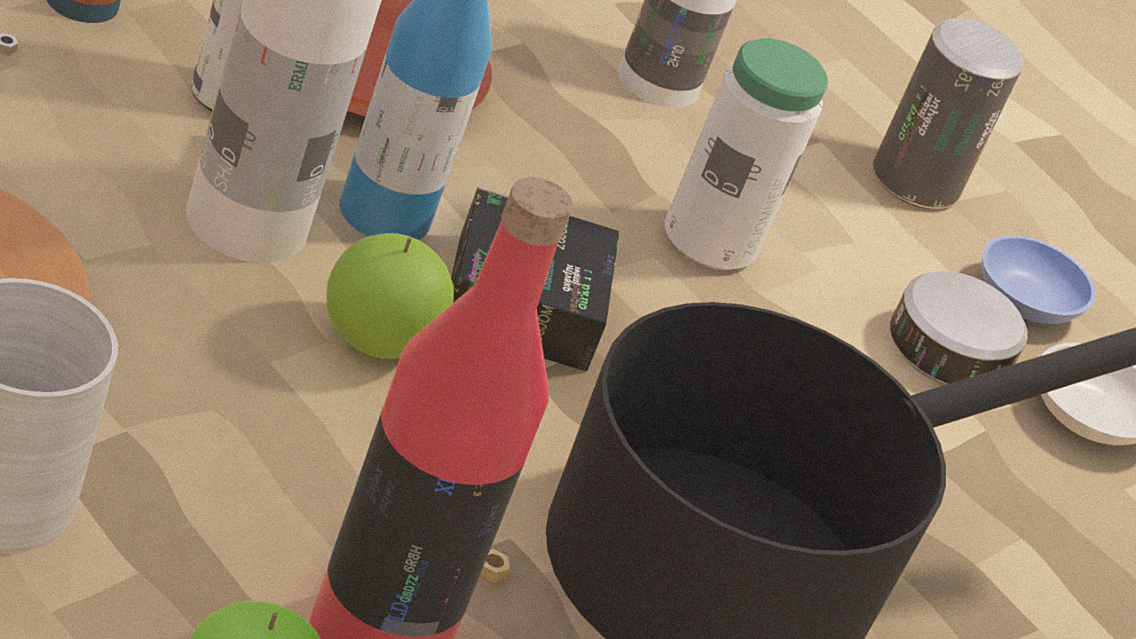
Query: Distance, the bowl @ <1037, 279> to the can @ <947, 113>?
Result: roughly 13 cm
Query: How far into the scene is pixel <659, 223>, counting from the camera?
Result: roughly 187 cm
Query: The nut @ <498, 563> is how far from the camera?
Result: roughly 157 cm
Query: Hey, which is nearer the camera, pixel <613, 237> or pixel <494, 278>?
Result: pixel <494, 278>
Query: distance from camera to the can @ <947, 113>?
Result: roughly 193 cm
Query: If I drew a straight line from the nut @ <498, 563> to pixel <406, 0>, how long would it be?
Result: roughly 53 cm
